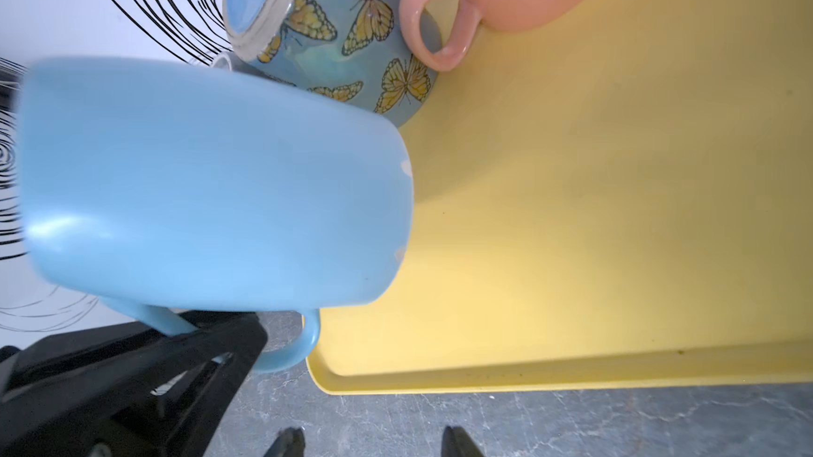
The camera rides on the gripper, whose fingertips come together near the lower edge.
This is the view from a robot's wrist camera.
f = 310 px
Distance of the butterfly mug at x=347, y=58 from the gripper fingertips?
18 cm, roughly.
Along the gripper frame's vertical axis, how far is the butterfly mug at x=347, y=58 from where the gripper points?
Move 10 cm up.
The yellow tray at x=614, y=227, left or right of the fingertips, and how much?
It's 11 cm right.
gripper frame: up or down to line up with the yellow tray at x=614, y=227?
It's up.
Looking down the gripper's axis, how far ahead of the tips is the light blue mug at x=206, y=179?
It's 3 cm.
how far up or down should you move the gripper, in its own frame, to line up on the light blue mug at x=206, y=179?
It's 7 cm up in the gripper's frame.
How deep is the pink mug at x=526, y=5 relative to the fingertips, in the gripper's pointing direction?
13 cm.
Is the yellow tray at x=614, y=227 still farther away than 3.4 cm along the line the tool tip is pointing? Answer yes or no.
Yes
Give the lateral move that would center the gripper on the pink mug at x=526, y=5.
I'd say 8 cm right.
